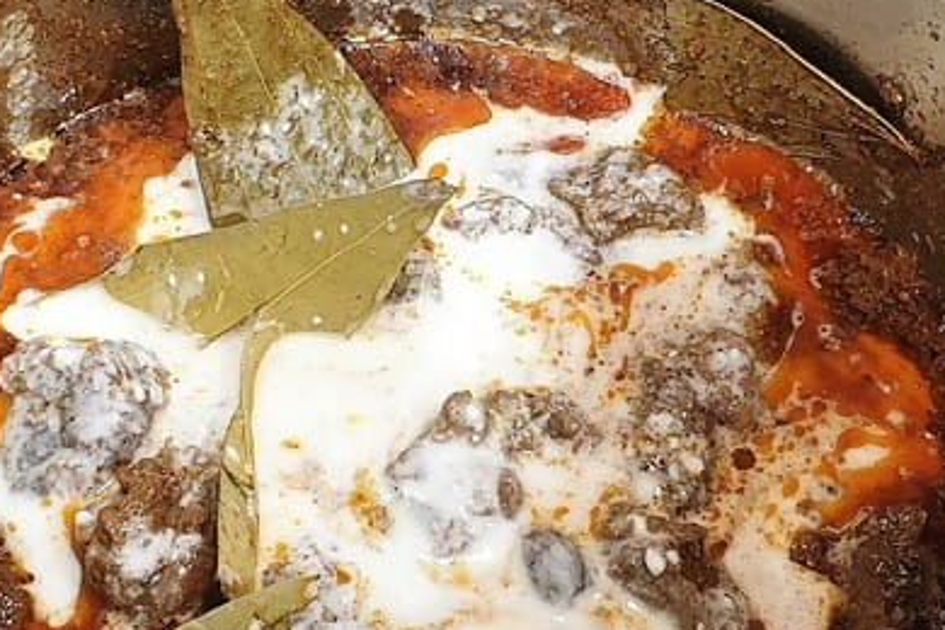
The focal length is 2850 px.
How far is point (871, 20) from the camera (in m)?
0.467
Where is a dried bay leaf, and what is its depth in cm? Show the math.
Location: (311, 311)
Opposite edges: (219, 577), (398, 185)
Apparent size = sqrt((398 - 219)^2 + (577 - 185)^2) = 431 px
Physical size: about 7.0 cm
Distance = focal length * physical size / apparent size = 2850 * 7.0 / 431 = 46.3 cm
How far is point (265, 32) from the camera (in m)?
0.479
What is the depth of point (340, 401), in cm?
45.7
